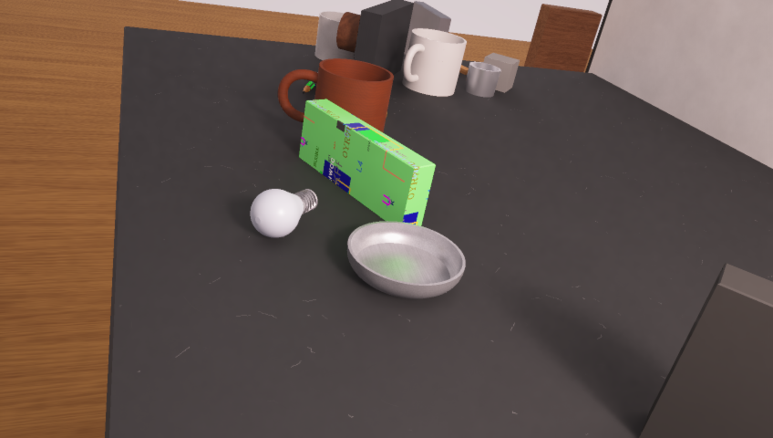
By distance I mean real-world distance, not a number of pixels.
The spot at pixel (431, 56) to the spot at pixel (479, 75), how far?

8.7 centimetres.

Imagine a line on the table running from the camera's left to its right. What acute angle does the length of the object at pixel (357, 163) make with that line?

50 deg.

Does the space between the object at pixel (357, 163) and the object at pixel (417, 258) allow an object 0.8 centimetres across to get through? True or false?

True.

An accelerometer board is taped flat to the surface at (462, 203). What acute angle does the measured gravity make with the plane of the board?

90 deg.

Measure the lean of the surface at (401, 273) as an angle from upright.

90 deg.

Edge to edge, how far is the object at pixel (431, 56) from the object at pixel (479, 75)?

1.9 centimetres.

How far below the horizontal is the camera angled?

27 deg.

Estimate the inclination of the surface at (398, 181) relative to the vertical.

0 deg.

